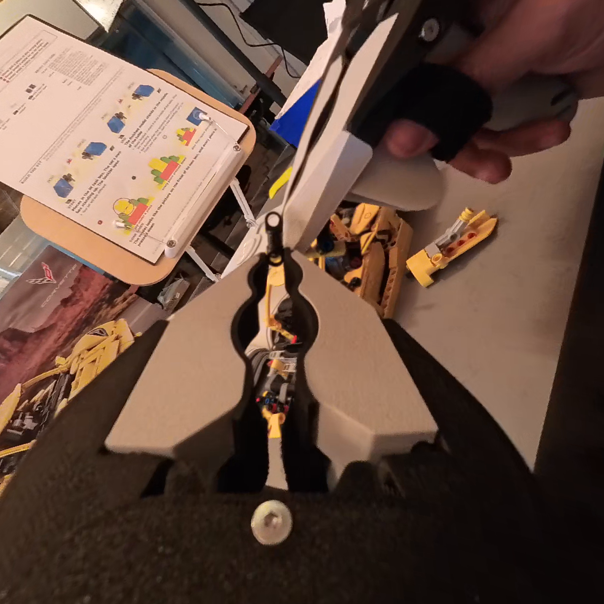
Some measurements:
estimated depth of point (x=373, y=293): 25.9 cm
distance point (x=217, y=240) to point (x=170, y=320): 216.4 cm
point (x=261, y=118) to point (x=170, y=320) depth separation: 216.6 cm
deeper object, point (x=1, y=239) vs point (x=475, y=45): point (x=1, y=239)
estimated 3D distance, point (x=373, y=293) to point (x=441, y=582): 21.9 cm
